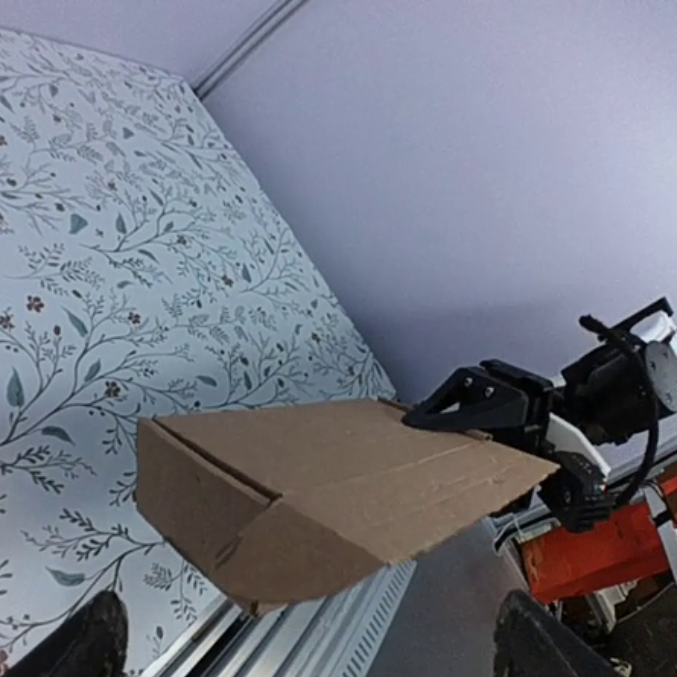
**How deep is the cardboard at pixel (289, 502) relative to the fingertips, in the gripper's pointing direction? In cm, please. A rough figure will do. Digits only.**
7

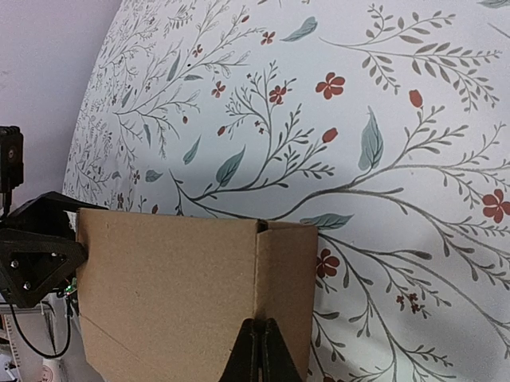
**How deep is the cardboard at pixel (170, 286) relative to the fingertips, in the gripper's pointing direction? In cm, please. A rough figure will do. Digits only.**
3

